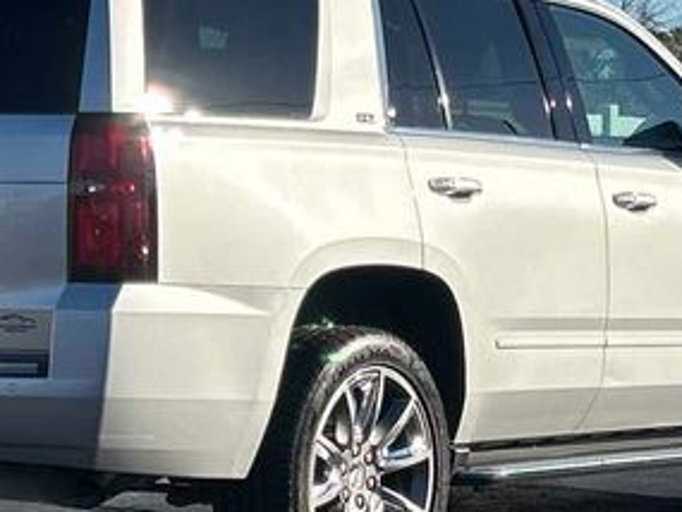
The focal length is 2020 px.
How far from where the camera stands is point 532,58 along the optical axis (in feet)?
22.6

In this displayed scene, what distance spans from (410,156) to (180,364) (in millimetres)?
1143

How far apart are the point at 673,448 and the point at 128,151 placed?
275cm

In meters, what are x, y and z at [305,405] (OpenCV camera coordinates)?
(-0.10, 0.42, 5.69)

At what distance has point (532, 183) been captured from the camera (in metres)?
6.52

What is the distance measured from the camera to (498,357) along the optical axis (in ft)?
21.0

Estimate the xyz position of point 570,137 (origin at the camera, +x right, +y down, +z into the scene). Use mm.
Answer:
(776, -401, 6877)

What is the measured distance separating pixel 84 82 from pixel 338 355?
1.09 meters

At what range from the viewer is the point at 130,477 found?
5.46m

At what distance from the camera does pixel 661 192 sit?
710 cm

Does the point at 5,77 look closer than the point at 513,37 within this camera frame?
Yes

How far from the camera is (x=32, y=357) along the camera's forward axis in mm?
5247

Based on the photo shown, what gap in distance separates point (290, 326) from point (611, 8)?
2.30 meters

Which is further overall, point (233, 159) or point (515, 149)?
point (515, 149)

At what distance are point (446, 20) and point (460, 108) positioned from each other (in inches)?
12.4

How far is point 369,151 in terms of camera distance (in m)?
5.93

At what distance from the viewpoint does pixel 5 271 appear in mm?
5295

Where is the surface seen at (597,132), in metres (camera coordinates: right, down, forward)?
(0.88, -0.43, 7.04)

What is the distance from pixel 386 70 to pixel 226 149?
2.86 feet

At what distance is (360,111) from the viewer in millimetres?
5992

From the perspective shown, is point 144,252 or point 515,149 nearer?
point 144,252
